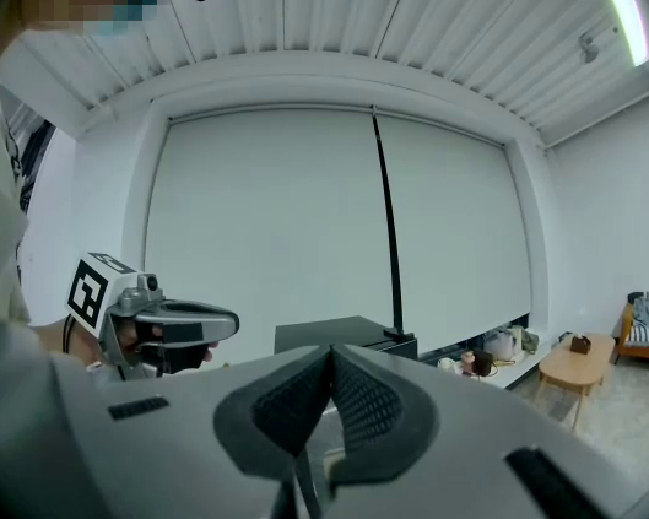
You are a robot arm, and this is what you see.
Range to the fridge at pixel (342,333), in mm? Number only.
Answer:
595
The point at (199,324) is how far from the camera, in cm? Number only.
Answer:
16
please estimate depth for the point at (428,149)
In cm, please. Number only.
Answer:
133
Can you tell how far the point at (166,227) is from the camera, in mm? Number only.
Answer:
1056
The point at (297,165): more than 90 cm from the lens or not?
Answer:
Yep.
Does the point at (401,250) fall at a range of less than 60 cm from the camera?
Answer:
Nope.
